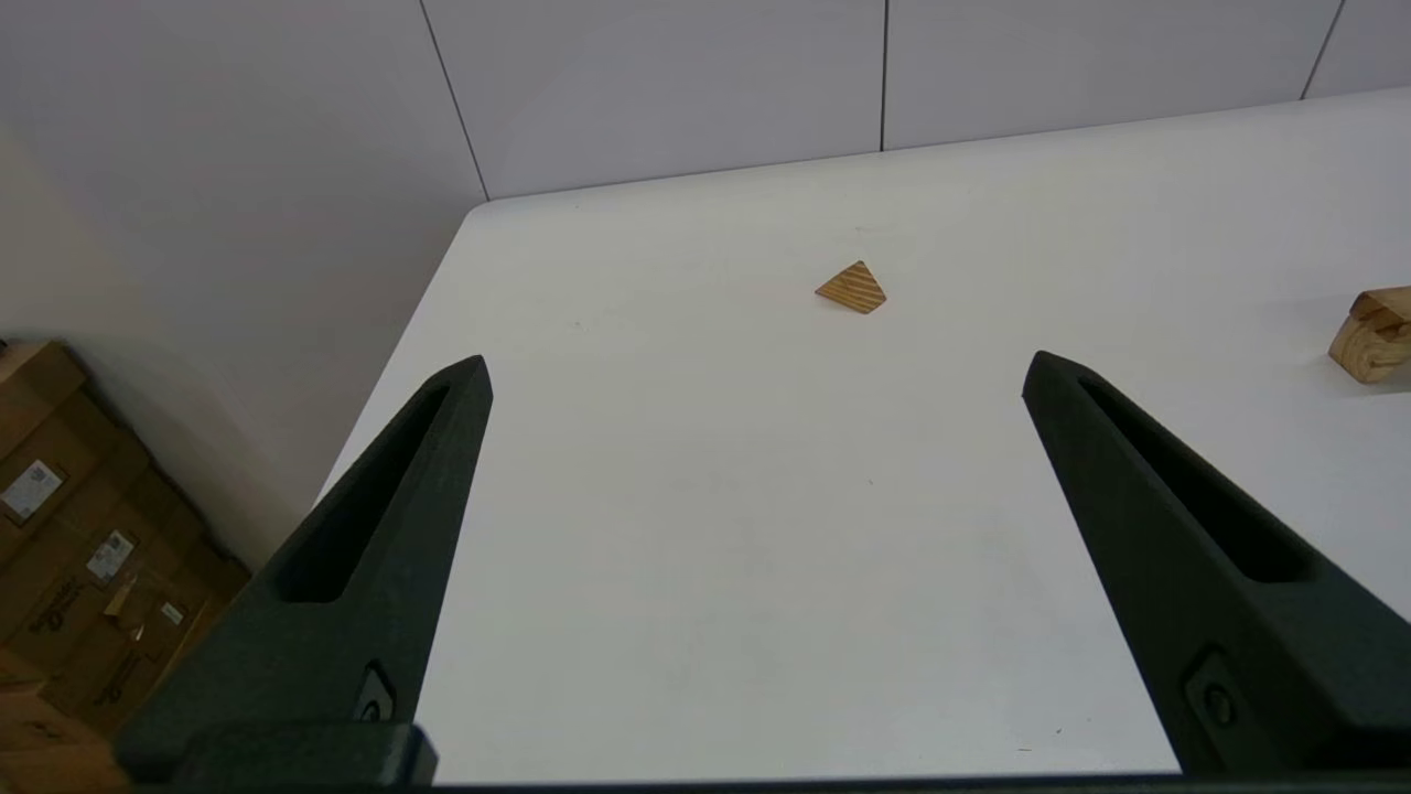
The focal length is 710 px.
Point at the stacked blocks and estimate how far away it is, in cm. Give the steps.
Pixel: (1370, 333)
Endpoints: (1369, 290), (1369, 384)
Span in pixels = 384 - 290 = 94 px
Real span ≈ 5.1 cm
Distance from the camera = focal length × real span / span in pixels = 710 × 5.1 / 94 = 38.5 cm
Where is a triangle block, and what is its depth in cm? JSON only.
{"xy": [852, 288], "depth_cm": 52.0}
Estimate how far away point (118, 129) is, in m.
0.669
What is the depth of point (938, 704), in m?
0.285
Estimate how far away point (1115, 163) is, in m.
0.630
